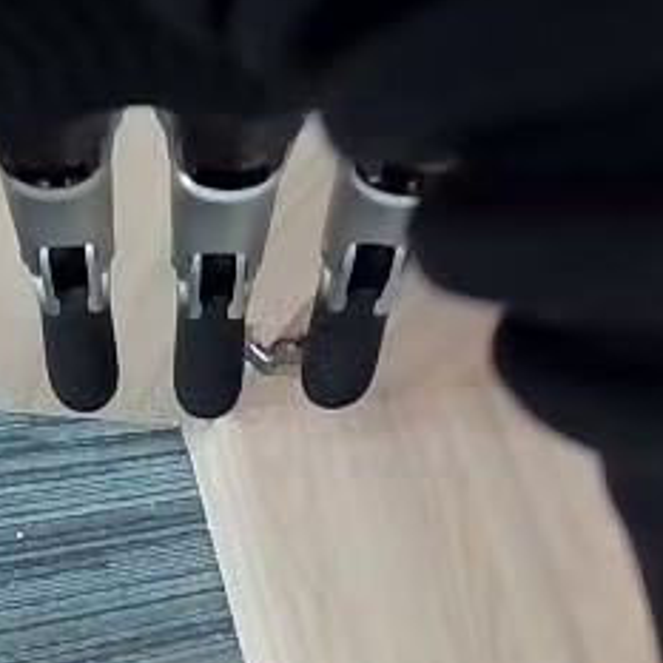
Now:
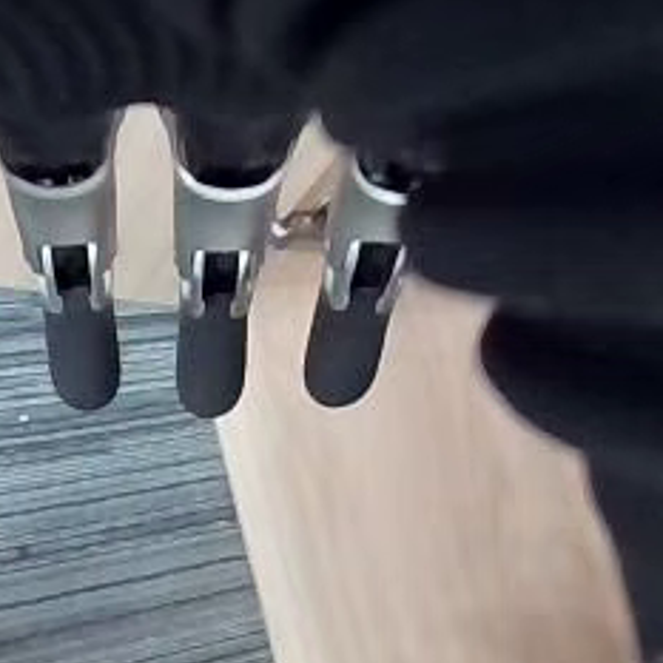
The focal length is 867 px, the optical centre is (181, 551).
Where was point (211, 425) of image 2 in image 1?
[206, 539]
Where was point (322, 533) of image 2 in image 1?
[317, 648]
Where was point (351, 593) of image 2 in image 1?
out of view
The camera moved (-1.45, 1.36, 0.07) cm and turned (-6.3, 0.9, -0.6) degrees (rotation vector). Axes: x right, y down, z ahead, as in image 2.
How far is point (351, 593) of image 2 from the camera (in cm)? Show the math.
Same point in image 1: out of view, so can't triangulate
Depth ~ 59.9 cm
